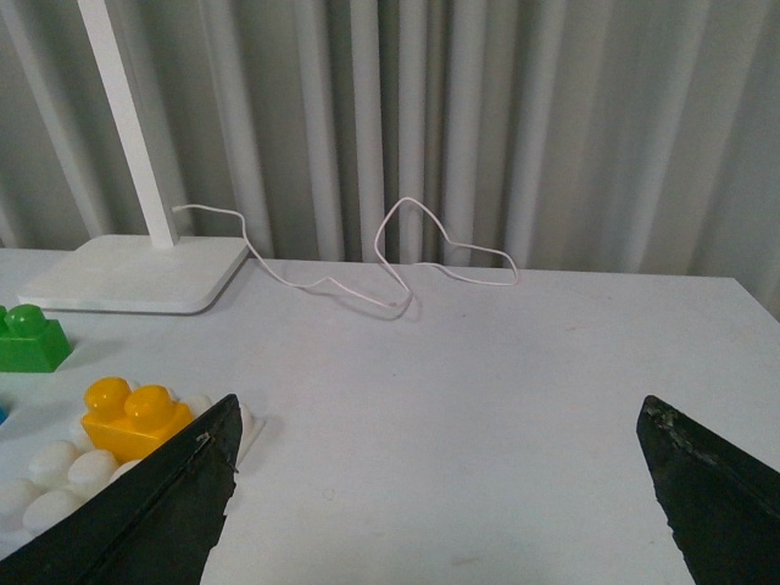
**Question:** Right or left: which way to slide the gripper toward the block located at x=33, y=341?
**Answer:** Left.

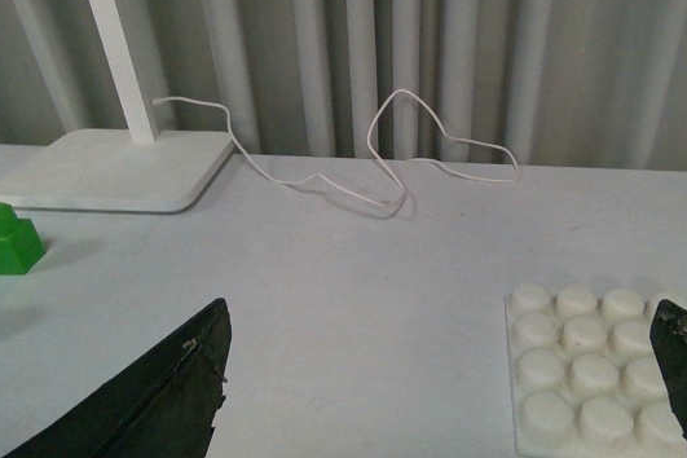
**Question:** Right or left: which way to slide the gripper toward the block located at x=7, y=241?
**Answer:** Left.

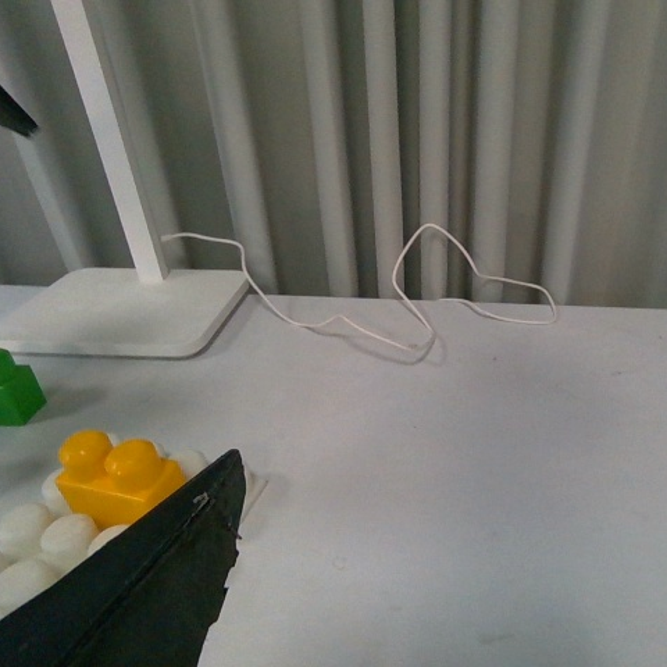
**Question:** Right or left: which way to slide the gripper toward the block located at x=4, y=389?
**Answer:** Left.

